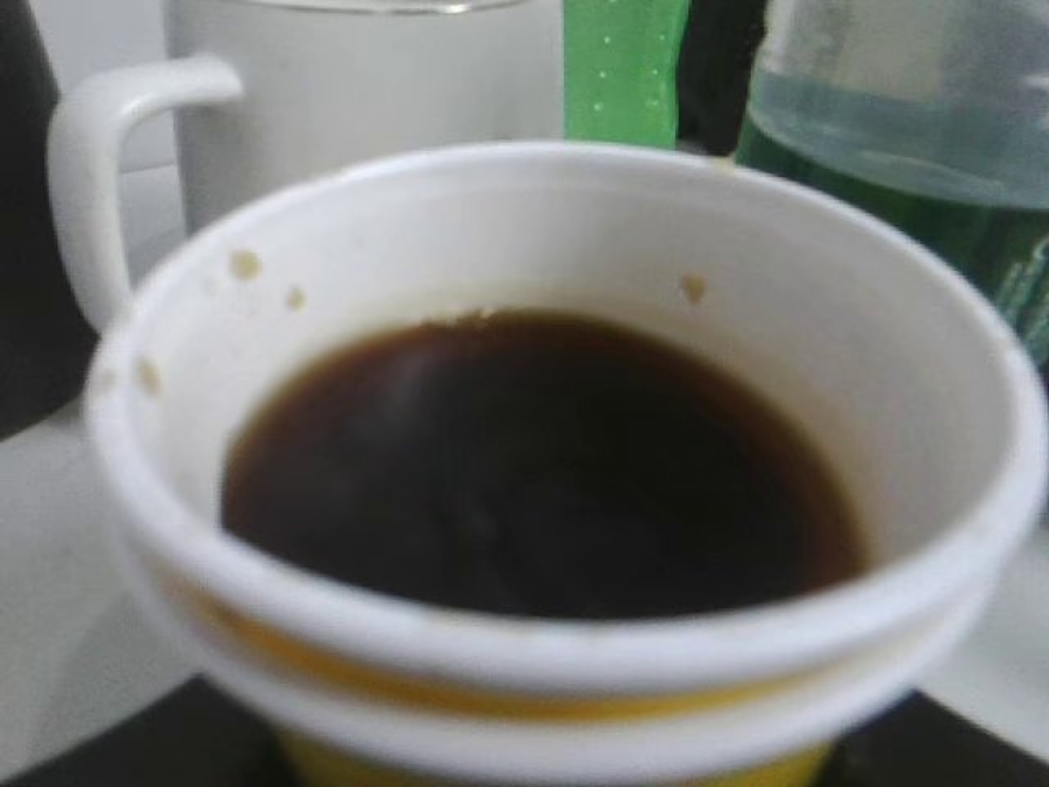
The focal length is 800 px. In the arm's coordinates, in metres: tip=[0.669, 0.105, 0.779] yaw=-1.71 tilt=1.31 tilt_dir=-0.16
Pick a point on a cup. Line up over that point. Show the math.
Cup: pixel (766, 277)
Going straight down, the gripper lands at: (542, 603)
Gap right in the picture: about 0.021 m
Gap up in the picture: about 0.007 m
Picture right, in the arm's axes = (cos(yaw), sin(yaw)) = (cos(-1.71), sin(-1.71)) = (-0.139, -0.990)
Picture up, in the arm's axes = (-sin(yaw), cos(yaw)) = (0.990, -0.139)
Move = gap right * picture right + gap up * picture up = 0.021 * (-0.139, -0.990) + 0.007 * (0.990, -0.139) = (0.004, -0.022) m
Target = tip + move = (0.669, 0.105) + (0.004, -0.022) = (0.673, 0.083) m
Length of the move = sqrt(0.004^2 + (-0.022)^2) = 0.022 m
Already lined up (within 0.02 m)? 0.022 >= 0.02, so no
